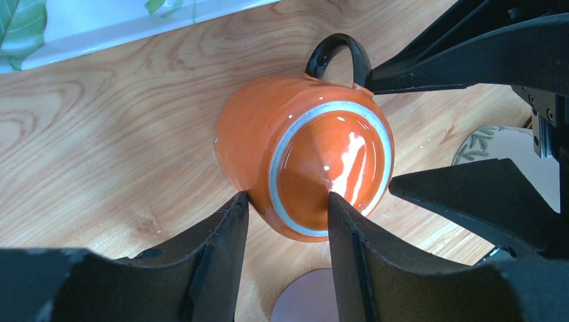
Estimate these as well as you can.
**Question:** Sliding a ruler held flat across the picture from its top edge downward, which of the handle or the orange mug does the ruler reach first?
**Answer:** the handle

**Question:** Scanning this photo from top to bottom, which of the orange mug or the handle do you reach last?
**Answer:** the orange mug

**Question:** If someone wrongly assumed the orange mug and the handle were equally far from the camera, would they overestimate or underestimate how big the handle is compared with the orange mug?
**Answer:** underestimate

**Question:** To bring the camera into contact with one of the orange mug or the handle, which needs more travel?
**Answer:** the handle

